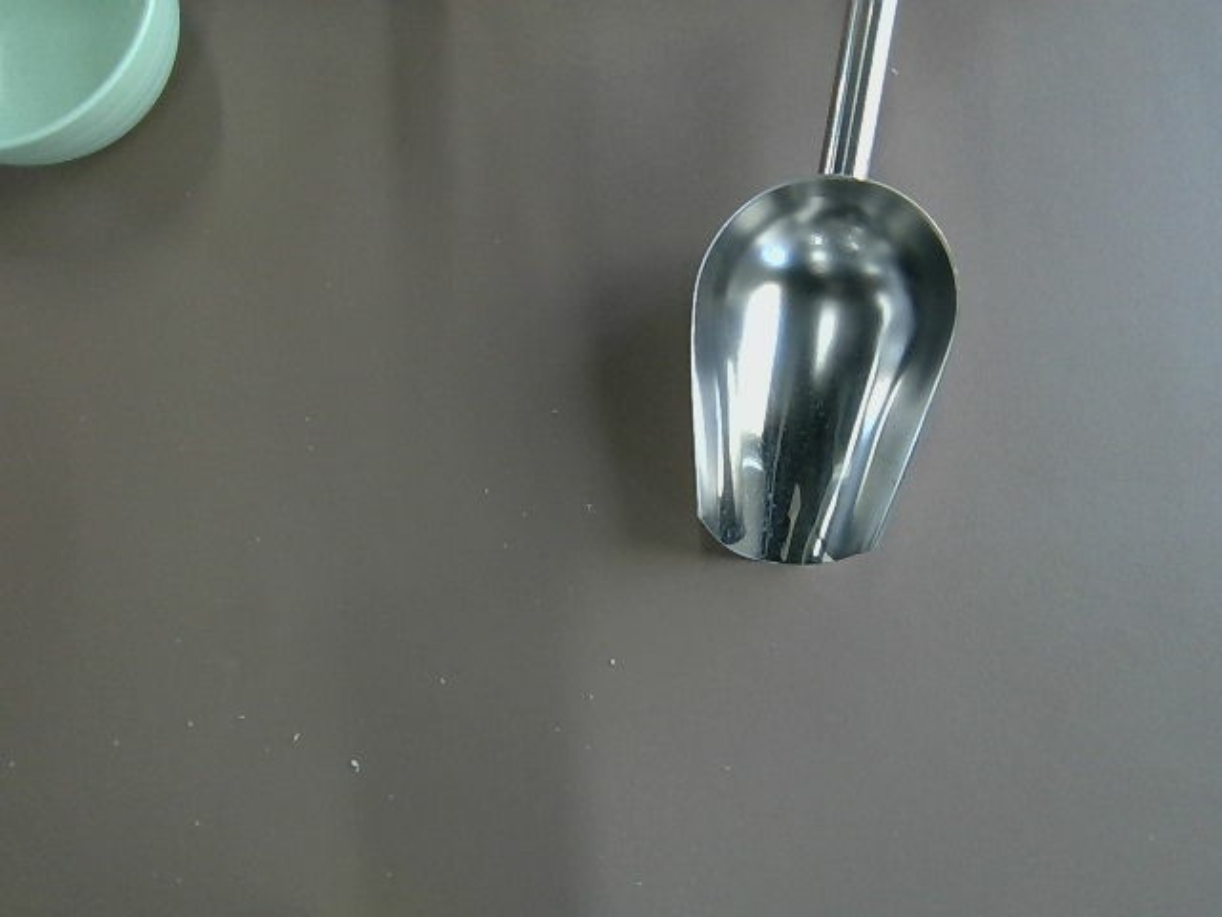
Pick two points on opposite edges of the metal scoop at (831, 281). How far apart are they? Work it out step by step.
Real size ~ 9.2 cm
Endpoints: (697, 281), (953, 281)
Apparent size = 953 - 697 = 256 px
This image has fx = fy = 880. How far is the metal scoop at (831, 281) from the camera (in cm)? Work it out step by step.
Depth = focal length * real size / apparent size = 880 * 9.2 / 256 = 31.6 cm
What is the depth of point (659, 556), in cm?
35.8
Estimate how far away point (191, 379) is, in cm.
37.8
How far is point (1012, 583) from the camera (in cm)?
34.7
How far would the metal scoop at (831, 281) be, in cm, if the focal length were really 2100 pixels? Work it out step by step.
Depth = focal length * real size / apparent size = 2100 * 9.2 / 256 = 75.5 cm
